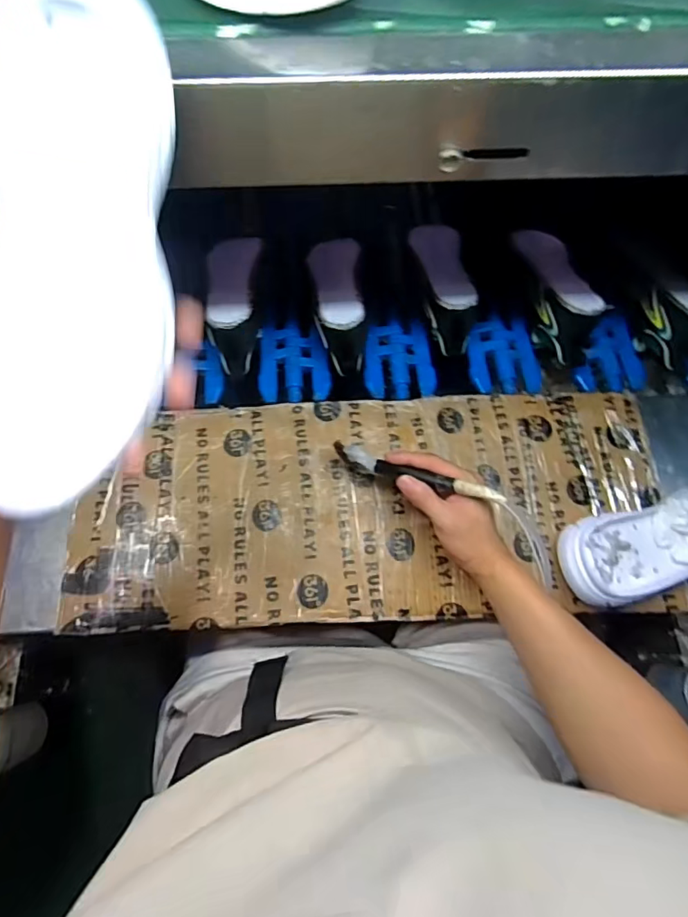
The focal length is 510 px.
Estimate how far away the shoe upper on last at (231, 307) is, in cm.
66.5
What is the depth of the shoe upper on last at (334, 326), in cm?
68.9
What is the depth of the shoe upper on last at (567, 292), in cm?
67.1
